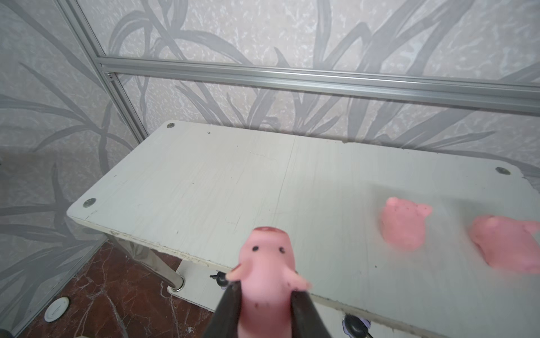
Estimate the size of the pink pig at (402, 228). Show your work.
True size ≈ 4.0 cm
Edge pixels: (398, 247), (409, 201)
Size in pixels = √((409 - 398)² + (247 - 201)²) = 47 px
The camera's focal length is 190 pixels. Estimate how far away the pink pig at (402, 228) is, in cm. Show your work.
Distance = focal length × true size / size in pixels = 190 × 4.0 / 47 = 16.2 cm
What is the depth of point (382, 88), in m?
0.333
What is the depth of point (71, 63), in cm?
49.5
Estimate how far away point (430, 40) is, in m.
0.294
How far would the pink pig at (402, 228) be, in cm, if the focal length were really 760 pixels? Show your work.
Distance = focal length × true size / size in pixels = 760 × 4.0 / 47 = 64.7 cm
